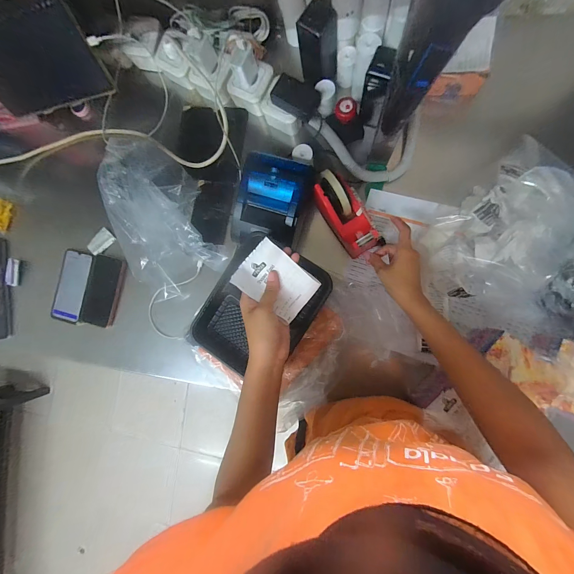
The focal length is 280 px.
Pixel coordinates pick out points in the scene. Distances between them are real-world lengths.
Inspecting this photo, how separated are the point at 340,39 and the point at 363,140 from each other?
0.568ft

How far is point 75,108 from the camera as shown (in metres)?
0.661

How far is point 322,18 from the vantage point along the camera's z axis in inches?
18.93

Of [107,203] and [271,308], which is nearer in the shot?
[271,308]

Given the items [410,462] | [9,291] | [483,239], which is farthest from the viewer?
[9,291]

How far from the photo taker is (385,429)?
323mm

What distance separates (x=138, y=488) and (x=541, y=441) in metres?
1.649

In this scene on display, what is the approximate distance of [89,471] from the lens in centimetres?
136.6

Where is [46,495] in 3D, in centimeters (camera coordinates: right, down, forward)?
(-116.0, 100.4, 133.2)

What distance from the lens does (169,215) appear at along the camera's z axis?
20.65 inches

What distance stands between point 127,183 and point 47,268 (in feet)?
1.320

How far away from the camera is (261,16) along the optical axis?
21.76 inches

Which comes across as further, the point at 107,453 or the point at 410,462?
the point at 107,453

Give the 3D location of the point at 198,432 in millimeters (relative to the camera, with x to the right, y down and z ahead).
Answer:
(-447, 734, 1396)

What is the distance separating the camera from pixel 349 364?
0.575 m

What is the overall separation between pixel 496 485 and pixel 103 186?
30.24 inches

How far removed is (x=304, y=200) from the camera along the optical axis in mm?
545

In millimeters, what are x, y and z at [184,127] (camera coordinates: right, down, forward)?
(-237, -370, 640)

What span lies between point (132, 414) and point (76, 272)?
3.502 feet

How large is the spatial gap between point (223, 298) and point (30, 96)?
0.694 m

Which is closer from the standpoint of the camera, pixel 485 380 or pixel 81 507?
pixel 485 380

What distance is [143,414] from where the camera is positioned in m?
1.408

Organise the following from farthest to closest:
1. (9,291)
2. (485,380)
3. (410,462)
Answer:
(9,291) > (485,380) > (410,462)
